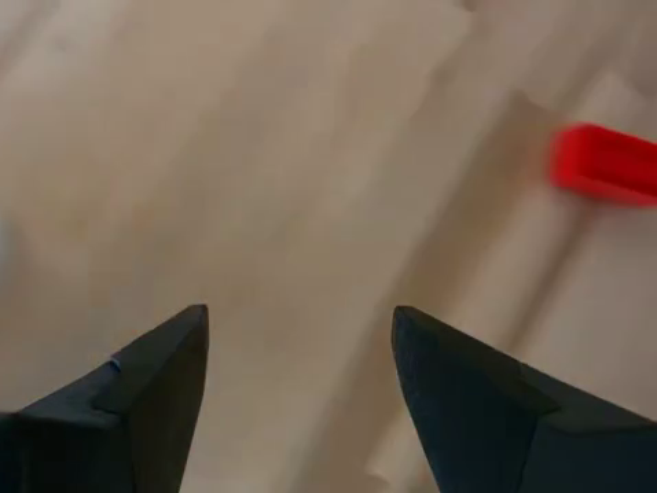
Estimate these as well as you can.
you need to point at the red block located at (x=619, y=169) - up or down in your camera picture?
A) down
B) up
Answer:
B
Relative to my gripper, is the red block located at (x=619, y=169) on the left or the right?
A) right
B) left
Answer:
A
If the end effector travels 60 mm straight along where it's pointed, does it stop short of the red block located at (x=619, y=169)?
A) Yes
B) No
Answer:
A
